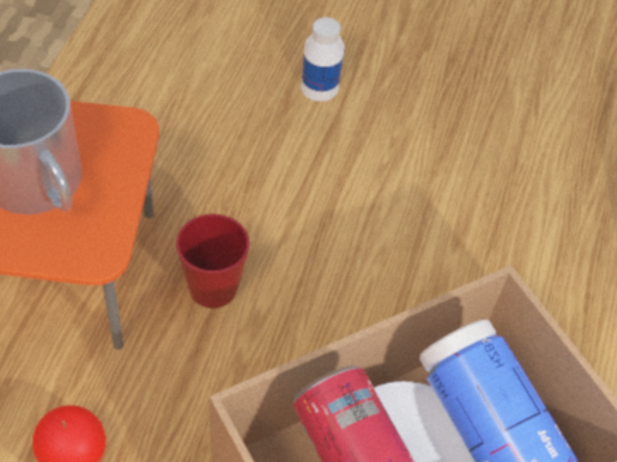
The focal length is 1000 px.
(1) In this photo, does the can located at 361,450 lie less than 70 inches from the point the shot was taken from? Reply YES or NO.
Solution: YES
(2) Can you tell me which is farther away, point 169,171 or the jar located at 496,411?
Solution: Looks like point 169,171.
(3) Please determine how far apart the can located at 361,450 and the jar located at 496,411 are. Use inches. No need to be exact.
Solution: About 5 inches apart.
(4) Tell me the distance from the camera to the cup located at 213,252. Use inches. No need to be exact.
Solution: It's 40 inches away.
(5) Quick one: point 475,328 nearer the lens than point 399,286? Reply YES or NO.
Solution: YES
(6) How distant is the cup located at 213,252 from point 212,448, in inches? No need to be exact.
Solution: ~8 inches
